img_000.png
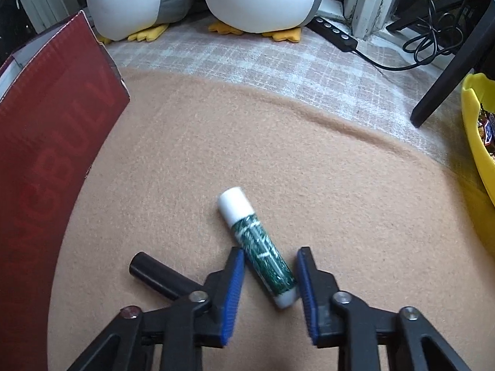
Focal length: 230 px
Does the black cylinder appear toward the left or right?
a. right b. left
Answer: b
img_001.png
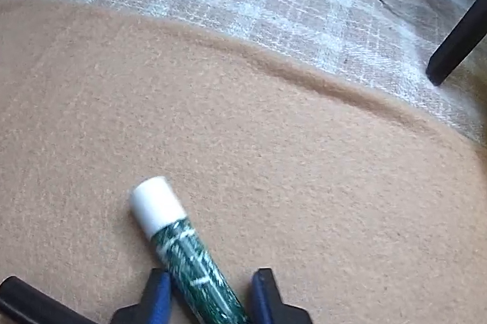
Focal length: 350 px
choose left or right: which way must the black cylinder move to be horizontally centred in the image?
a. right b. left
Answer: a
